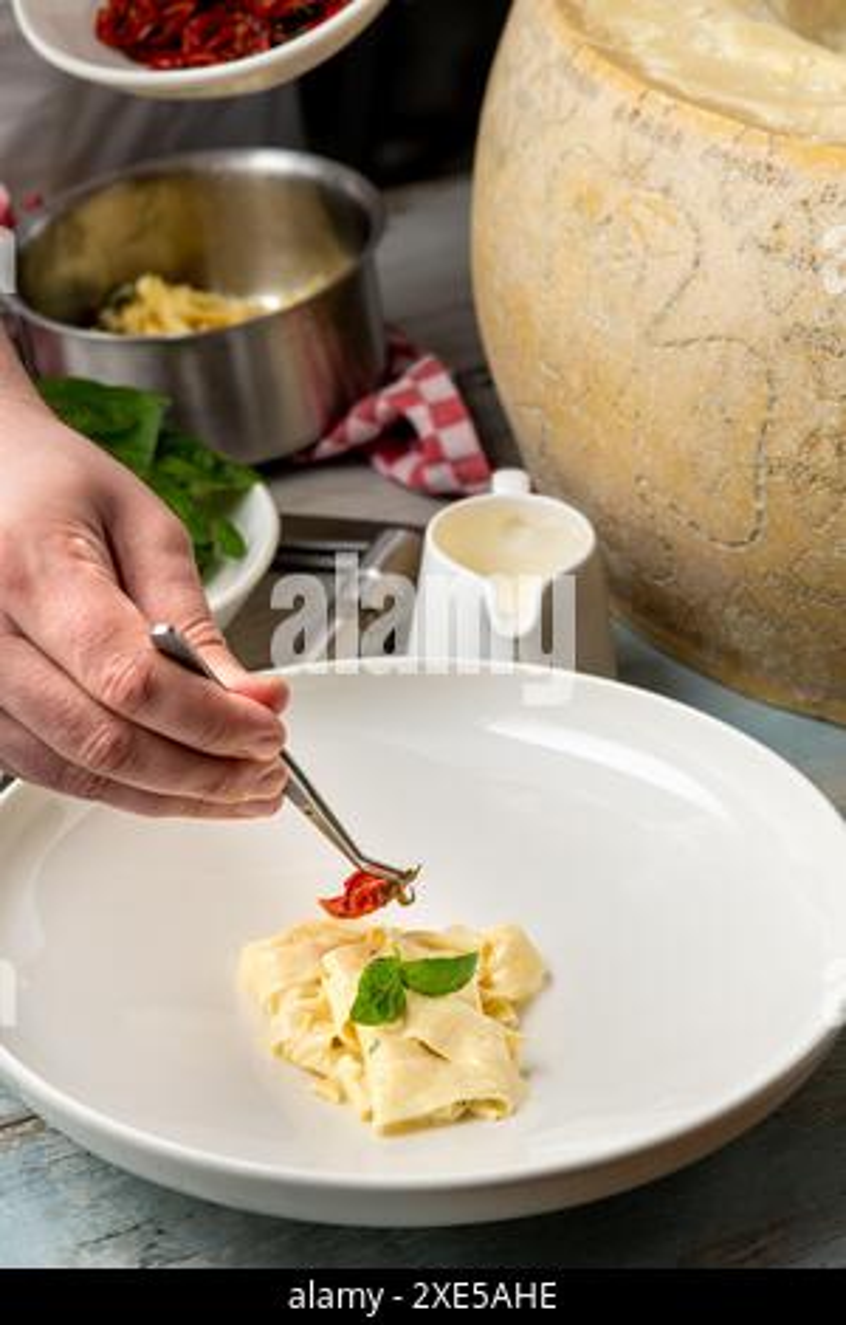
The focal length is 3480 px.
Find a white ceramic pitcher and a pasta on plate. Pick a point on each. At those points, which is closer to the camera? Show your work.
White ceramic pitcher: pixel (514, 582), depth ~ 133.0 cm
Pasta on plate: pixel (410, 1044), depth ~ 114.7 cm
Depths: 114.7 < 133.0
Closer to the camera: pasta on plate
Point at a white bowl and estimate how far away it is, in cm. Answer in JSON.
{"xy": [255, 559], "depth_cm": 142.8}
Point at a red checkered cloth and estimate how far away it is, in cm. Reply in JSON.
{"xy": [413, 429], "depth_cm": 159.7}
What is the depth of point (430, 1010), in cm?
115.9
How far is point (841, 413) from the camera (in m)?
1.27
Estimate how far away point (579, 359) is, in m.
1.34
